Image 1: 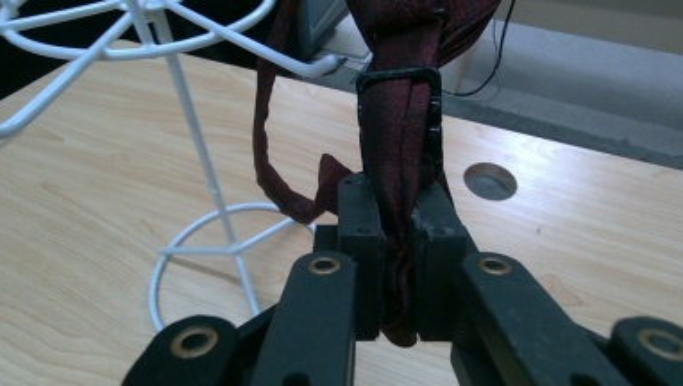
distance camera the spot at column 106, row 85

Maybe 0.487 metres.

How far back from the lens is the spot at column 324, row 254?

I'd estimate 0.075 metres.

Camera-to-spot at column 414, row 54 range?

I'd say 0.089 metres.

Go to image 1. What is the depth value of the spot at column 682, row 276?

0.285 metres from the camera.

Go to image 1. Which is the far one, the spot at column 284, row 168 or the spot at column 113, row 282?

The spot at column 284, row 168 is further.

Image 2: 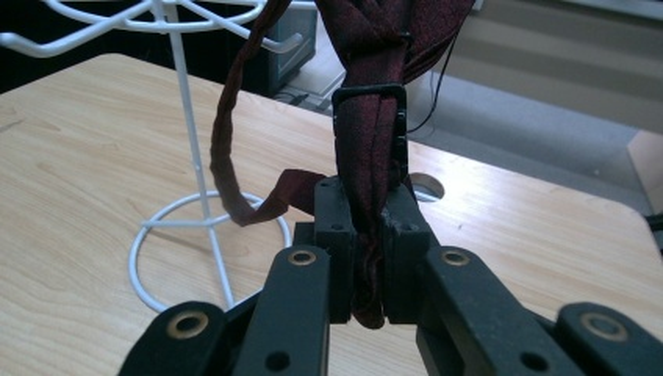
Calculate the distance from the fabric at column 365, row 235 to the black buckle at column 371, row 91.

They're about 0.038 metres apart.

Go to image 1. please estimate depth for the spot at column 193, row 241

Approximately 0.321 metres.

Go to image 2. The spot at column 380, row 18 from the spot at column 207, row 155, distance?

I'd say 0.341 metres.

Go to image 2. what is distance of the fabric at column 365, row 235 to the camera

Approximately 0.090 metres.

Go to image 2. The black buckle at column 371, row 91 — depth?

I'd say 0.091 metres.

